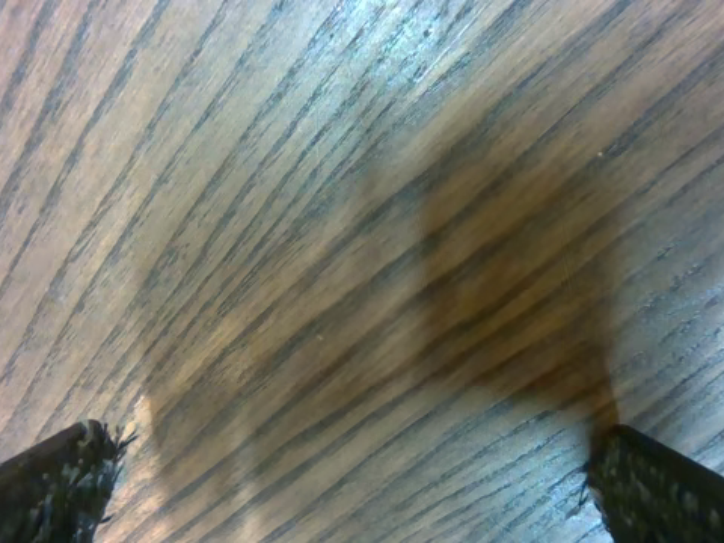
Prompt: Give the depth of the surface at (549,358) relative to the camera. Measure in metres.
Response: It's 0.094 metres away.

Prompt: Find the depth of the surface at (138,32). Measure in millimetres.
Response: It's roughly 92 millimetres from the lens.

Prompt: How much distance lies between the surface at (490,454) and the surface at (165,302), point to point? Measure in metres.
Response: I'd say 0.077 metres.

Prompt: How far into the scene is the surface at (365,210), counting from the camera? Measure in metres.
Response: 0.093 metres or so.

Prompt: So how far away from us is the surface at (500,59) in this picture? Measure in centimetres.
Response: About 8.2 centimetres from the camera.

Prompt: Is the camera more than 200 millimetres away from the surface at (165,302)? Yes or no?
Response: no

